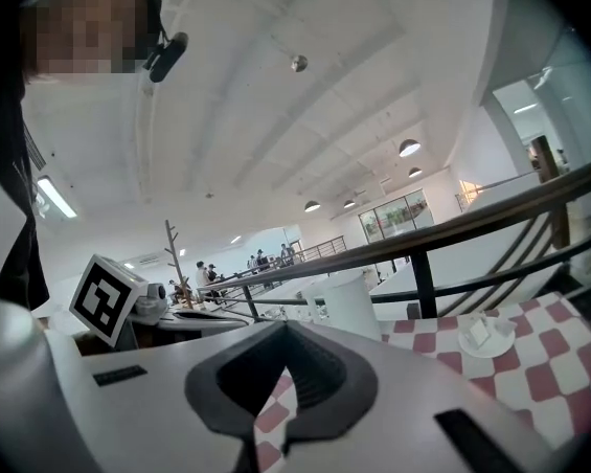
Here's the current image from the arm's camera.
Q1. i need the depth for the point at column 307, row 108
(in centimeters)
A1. 275.5 cm

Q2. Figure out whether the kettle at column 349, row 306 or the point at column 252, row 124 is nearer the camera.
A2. the kettle at column 349, row 306

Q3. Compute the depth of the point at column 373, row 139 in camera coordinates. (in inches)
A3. 156.6 in

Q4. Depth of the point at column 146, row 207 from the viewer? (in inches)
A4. 122.4 in

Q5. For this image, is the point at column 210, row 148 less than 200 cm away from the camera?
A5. no

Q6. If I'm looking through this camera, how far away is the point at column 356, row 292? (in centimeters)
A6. 40.5 cm

